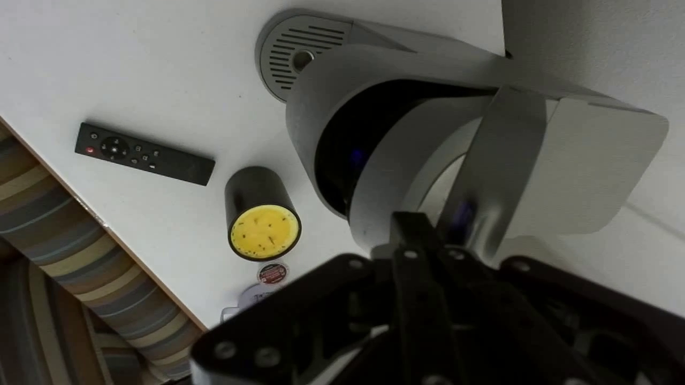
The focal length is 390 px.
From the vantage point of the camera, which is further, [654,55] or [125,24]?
[654,55]

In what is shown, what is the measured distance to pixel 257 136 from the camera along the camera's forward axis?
526mm

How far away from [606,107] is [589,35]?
1.713 ft

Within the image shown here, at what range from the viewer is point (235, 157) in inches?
20.90

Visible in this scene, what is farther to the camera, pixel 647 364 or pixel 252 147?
pixel 252 147

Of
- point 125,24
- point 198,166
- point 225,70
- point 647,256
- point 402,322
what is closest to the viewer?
point 402,322

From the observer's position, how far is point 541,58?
79.9 cm

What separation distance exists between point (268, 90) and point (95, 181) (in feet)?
0.798

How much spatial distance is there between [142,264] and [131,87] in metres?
0.278

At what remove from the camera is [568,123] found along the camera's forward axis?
0.886 feet

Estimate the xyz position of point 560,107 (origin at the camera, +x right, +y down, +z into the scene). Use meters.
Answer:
(0.145, -0.057, 0.261)

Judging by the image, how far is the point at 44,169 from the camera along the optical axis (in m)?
0.527

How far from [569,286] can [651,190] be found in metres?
0.758

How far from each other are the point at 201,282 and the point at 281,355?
1.920 ft

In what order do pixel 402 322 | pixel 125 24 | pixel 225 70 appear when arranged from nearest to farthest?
1. pixel 402 322
2. pixel 125 24
3. pixel 225 70

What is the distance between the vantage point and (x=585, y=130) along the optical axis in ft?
0.918

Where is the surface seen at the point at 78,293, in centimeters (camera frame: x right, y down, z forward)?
(-42.4, 16.0, 63.1)

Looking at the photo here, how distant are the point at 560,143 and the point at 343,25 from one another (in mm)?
299

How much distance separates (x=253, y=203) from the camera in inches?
18.57

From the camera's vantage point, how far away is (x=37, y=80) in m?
0.416

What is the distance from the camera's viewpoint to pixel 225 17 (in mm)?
442

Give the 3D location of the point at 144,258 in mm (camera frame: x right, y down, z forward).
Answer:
(-287, 94, 569)

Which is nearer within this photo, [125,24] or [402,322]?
[402,322]
